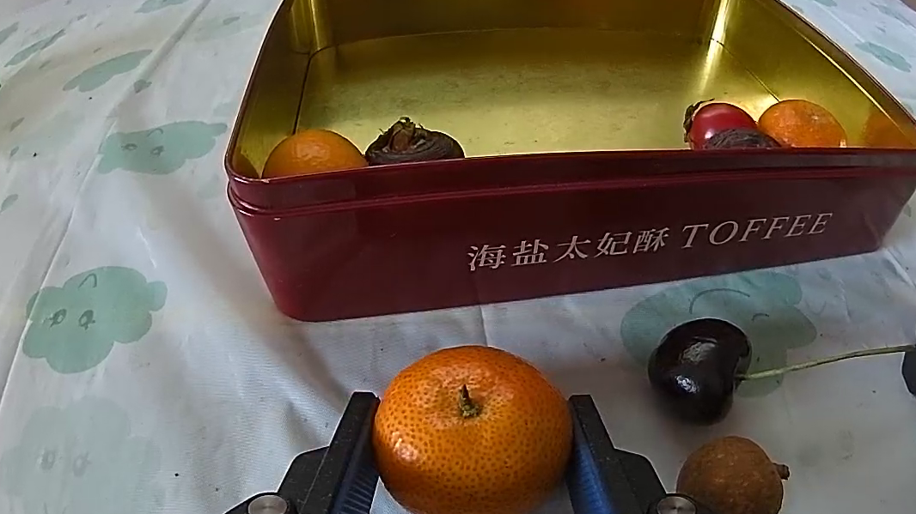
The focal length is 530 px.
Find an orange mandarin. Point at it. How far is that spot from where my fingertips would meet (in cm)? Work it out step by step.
Where the fingertips would meet: pixel (469, 408), depth ≈ 13.1 cm
Orange mandarin: pixel (472, 445), depth ≈ 9.4 cm
Ahead = object depth - fingertip depth = 9.4 - 13.1 = -3.7 cm
Right of the fingertips ≈ 0.0 cm
Down from the fingertips ≈ -0.2 cm
Straight-line distance = sqrt(ahead^2 + right^2 + down^2) = sqrt((-3.7)^2 + 0.0^2 + (-0.2)^2) = 3.7 cm
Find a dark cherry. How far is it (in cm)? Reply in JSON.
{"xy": [699, 372], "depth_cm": 11.6}
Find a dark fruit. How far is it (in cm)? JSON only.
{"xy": [416, 141], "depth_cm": 16.5}
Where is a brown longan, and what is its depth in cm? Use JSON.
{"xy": [729, 484], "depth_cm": 9.6}
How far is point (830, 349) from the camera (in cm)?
14.0
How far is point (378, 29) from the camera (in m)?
0.253
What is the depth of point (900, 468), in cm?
11.1
